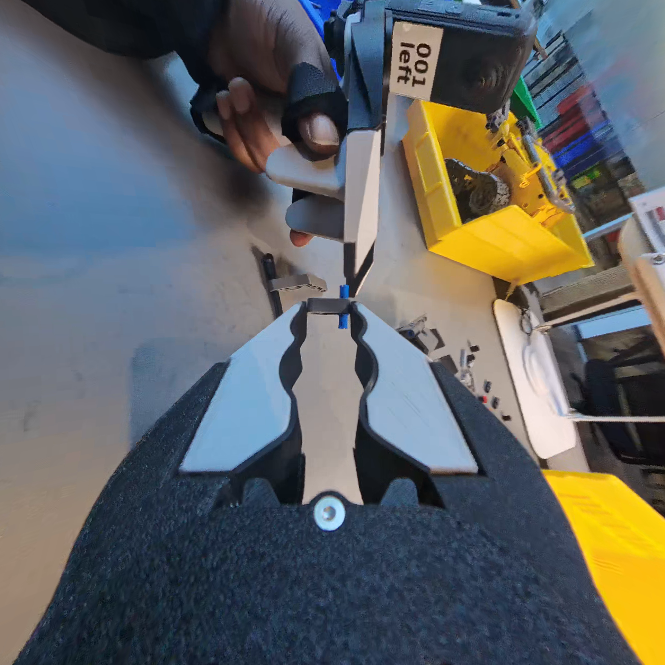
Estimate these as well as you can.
whats closer to the camera the white board at pixel column 532, row 378 or the blue pin at pixel column 343, row 322
=> Weighing the white board at pixel column 532, row 378 against the blue pin at pixel column 343, row 322 for camera distance, the nearer is the blue pin.
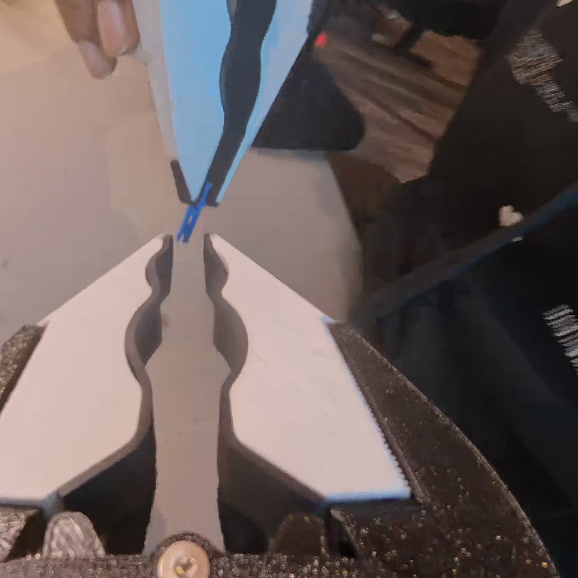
whats closer to the camera the blue pin at pixel column 192, row 217 or the black printed jacket at pixel column 557, row 157
=> Weighing the blue pin at pixel column 192, row 217 against the black printed jacket at pixel column 557, row 157 for camera distance, the nearer is the blue pin.
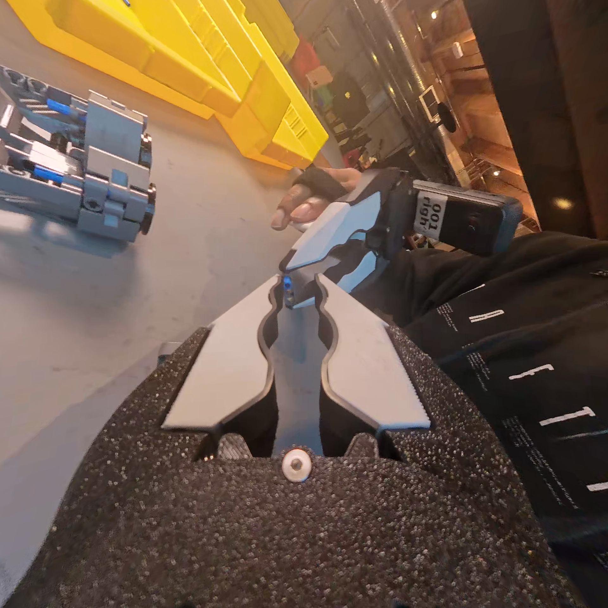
whats closer to the camera the grey brick-built model at pixel column 98, row 164 or the spot at column 517, row 80
=> Weighing the grey brick-built model at pixel column 98, row 164 against the spot at column 517, row 80 for camera distance, the nearer is the grey brick-built model at pixel column 98, row 164.
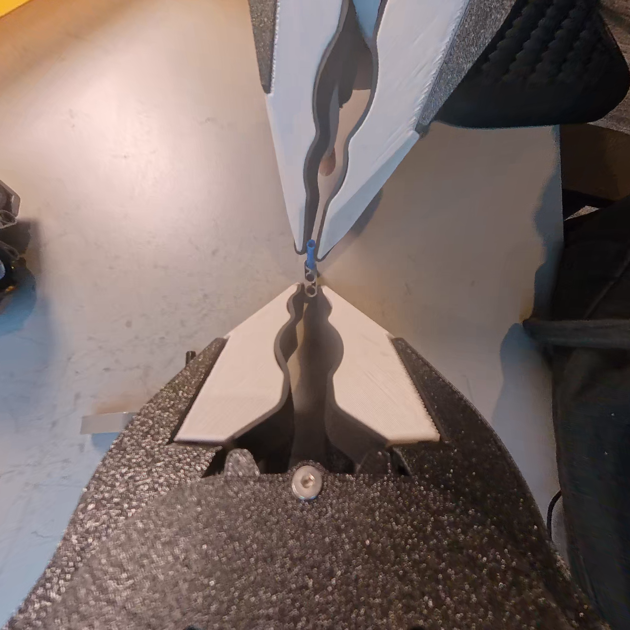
whats closer to the camera the spot at column 34, row 178 or the spot at column 1, row 476
=> Weighing the spot at column 34, row 178 against the spot at column 1, row 476 for camera distance, the nearer is the spot at column 1, row 476.
